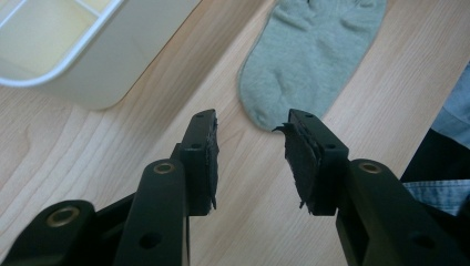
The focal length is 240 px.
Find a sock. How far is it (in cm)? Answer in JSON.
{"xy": [310, 50], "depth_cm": 19.6}
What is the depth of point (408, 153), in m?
0.195
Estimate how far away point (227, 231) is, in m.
0.180
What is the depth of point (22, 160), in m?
0.178
